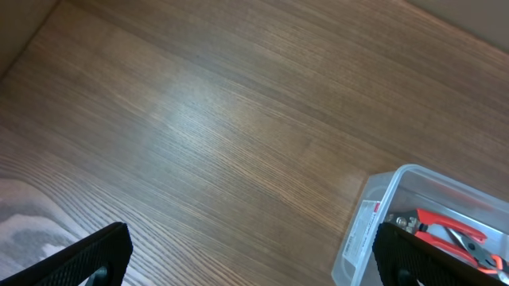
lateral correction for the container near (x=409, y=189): right
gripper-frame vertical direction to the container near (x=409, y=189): down
